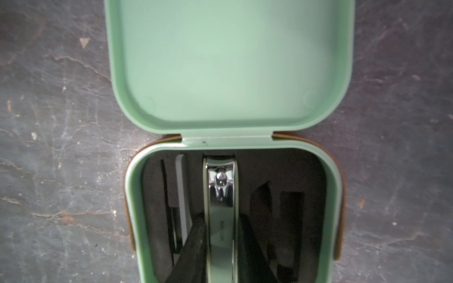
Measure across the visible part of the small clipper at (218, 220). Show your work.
Actual size ~ 1.8 cm
Edge pixels: (205, 220), (238, 220)
Size in pixels = 238 - 205 = 33 px
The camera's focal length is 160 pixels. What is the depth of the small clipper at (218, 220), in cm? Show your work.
Distance from the camera = focal length * actual size / size in pixels = 160 * 1.8 / 33 = 8.7 cm
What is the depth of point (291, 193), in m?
0.088
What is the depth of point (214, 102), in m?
0.083
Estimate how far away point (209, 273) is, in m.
0.088
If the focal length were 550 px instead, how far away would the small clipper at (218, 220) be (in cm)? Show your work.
Distance from the camera = focal length * actual size / size in pixels = 550 * 1.8 / 33 = 30.0 cm
